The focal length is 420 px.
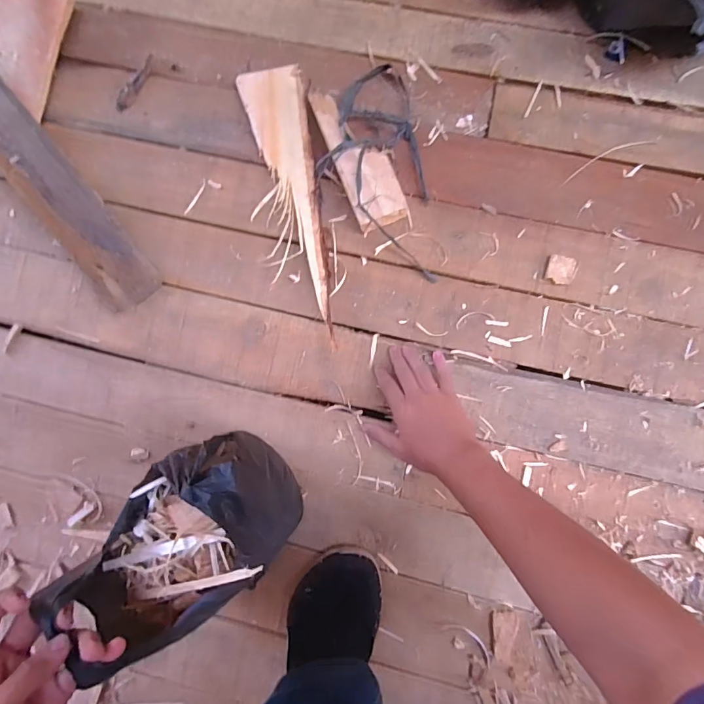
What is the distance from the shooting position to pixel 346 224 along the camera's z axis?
527 mm

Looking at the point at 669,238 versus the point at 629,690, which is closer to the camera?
the point at 629,690

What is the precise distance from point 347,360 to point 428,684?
398mm

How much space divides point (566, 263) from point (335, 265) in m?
0.28

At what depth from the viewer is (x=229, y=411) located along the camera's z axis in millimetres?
530

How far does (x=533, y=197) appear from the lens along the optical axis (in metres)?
0.51

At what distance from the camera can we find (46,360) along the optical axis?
54.9cm

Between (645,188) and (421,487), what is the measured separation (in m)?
0.45

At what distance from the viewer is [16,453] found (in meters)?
0.54

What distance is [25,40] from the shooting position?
1.810ft

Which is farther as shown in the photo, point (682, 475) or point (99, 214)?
point (99, 214)

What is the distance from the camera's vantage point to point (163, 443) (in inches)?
20.96

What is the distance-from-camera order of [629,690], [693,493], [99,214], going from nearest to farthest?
[629,690], [693,493], [99,214]

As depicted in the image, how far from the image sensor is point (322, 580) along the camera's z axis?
47.6 centimetres

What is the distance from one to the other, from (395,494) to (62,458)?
42.3cm

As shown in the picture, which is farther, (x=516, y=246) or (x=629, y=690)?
(x=516, y=246)

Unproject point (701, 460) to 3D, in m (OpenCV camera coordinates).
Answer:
(0.396, 0.123, 0.477)

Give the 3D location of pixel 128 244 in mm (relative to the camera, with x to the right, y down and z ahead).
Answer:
(-285, -137, 538)

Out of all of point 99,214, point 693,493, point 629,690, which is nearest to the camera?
point 629,690

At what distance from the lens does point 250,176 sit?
1.775 ft

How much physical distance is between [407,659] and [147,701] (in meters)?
0.32

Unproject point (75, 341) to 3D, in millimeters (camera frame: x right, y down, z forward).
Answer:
(-361, -14, 550)

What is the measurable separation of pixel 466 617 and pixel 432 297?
15.10 inches
